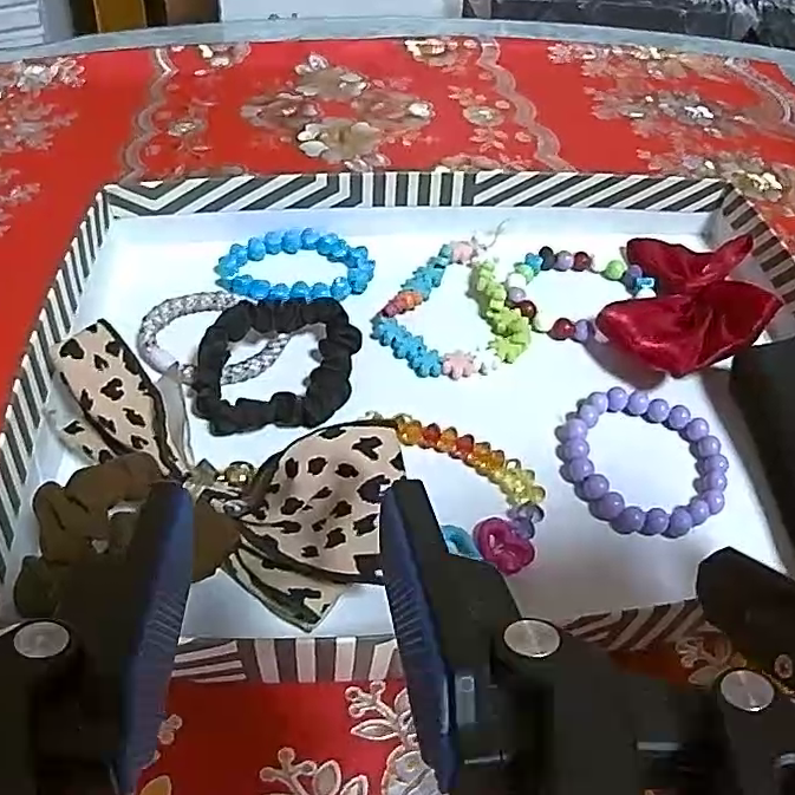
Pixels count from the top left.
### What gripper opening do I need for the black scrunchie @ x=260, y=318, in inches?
Something like 2.5 inches.

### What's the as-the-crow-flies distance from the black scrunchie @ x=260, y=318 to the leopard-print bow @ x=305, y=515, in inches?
About 3.9 inches apart.

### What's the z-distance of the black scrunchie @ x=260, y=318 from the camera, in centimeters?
It's 29.6 centimeters away.

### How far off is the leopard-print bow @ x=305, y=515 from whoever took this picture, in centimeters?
The camera is 22.0 centimeters from the leopard-print bow @ x=305, y=515.

